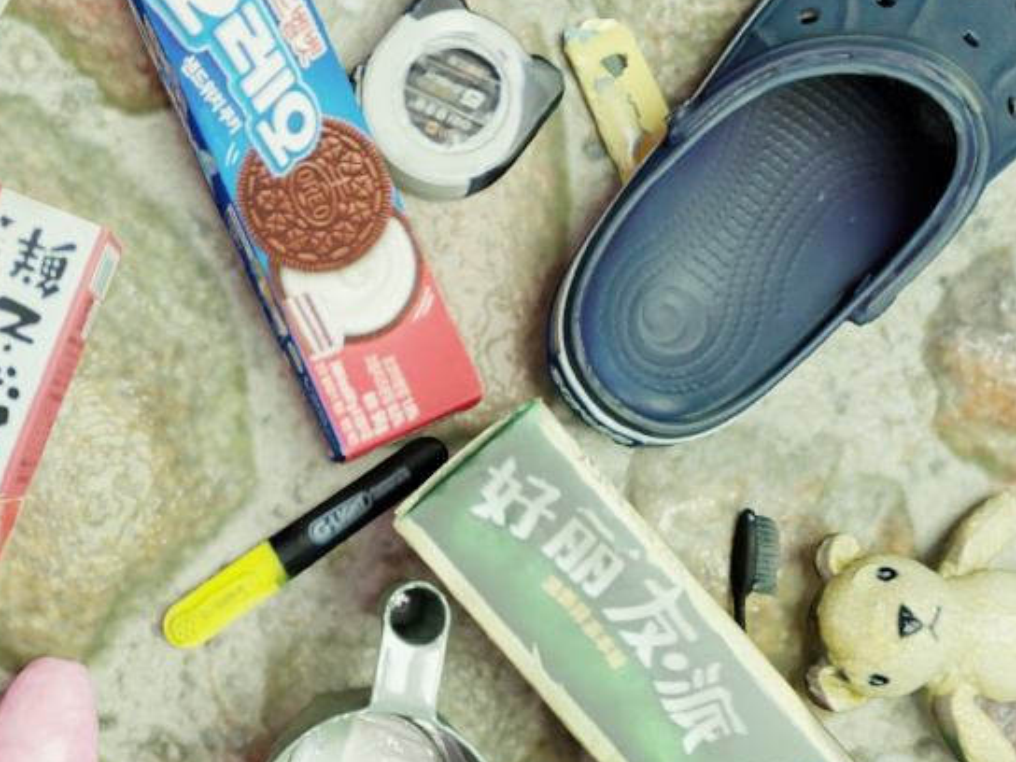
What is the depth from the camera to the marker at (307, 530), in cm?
62.8
